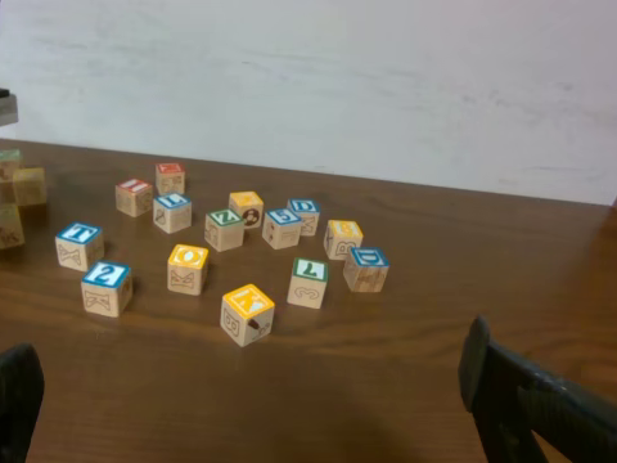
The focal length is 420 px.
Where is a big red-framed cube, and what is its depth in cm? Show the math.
Location: (133, 192)
Edge pixels: (134, 179), (134, 216)
Span in pixels = 216 - 179 = 37 px
Real span ≈ 4.2 cm
Depth = focal length × real span / span in pixels = 420 × 4.2 / 37 = 47.7 cm
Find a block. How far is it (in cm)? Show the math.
Location: (247, 308)
Edge pixels: (221, 326), (273, 302)
Span in pixels = √((273 - 221)² + (326 - 302)²) = 57 px
Real span ≈ 4.5 cm
Depth = focal length × real span / span in pixels = 420 × 4.5 / 57 = 33.2 cm
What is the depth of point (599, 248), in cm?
50.7
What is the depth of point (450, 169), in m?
0.612
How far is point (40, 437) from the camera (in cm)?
24.4
